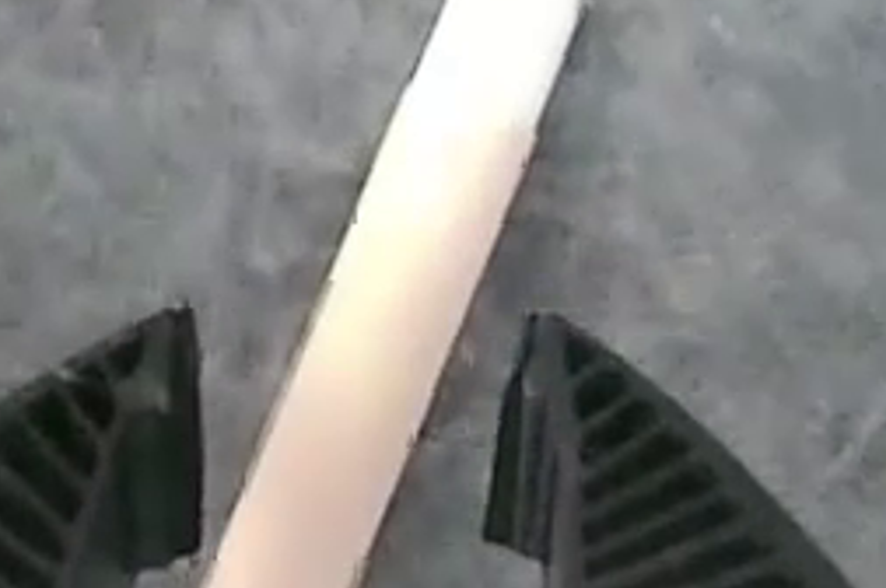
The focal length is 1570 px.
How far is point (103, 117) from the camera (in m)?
0.152
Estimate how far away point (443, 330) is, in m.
0.141
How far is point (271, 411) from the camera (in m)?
0.146
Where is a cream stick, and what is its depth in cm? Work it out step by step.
Location: (407, 257)
Edge pixels: (269, 417), (401, 474)
Size in pixels = √((401 - 269)² + (474 - 417)²) = 144 px
Real size ≈ 1.3 cm
Depth = focal length · real size / size in pixels = 1570 · 1.3 / 144 = 14.2 cm
